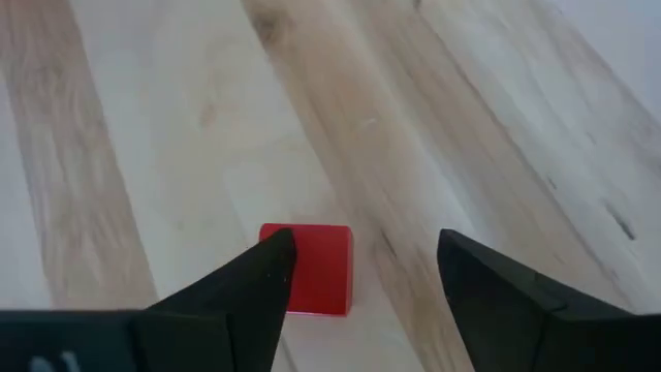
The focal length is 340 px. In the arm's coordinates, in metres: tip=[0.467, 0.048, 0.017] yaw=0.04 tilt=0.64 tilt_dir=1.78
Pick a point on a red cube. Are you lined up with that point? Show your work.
Red cube: pixel (308, 270)
Where the gripper would land if it went straight down: (369, 248)
Offset right in the image ~ -0.019 m
Offset up in the image ~ -0.008 m
Image right, in the arm's axes = (cos(yaw), sin(yaw)) = (cos(0.04), sin(0.04)) = (0.999, 0.040)
Image up, in the arm's axes = (-sin(yaw), cos(yaw)) = (-0.040, 0.999)
Move = offset right * image right + offset up * image up = -0.019 * (0.999, 0.040) + (-0.008) * (-0.040, 0.999) = (-0.019, -0.009) m
New position = tip + move = (0.467, 0.048) + (-0.019, -0.009) = (0.448, 0.039) m
Length of the move = sqrt((-0.019)**2 + (-0.009)**2) = 0.021 m
Lined up (within 0.02 m)? 0.021 >= 0.02, so no
